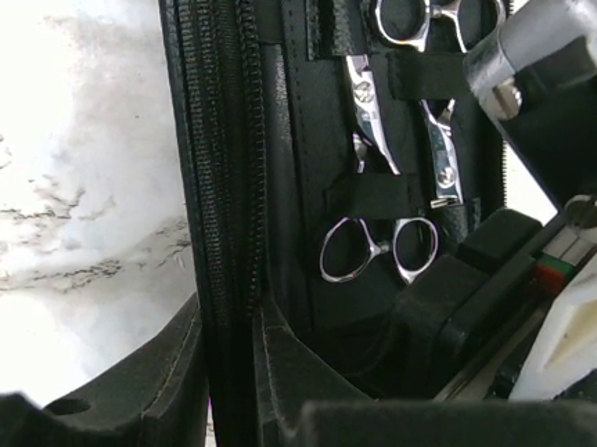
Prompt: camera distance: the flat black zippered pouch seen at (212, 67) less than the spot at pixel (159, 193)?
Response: Yes

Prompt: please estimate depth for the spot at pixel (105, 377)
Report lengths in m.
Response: 0.087 metres.

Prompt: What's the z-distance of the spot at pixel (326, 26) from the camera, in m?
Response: It's roughly 0.208 metres from the lens.

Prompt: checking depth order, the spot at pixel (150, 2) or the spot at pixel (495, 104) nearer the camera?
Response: the spot at pixel (495, 104)

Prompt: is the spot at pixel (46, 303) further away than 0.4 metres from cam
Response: No

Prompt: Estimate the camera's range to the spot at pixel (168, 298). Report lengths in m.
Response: The spot at pixel (168, 298) sits about 0.212 metres away.

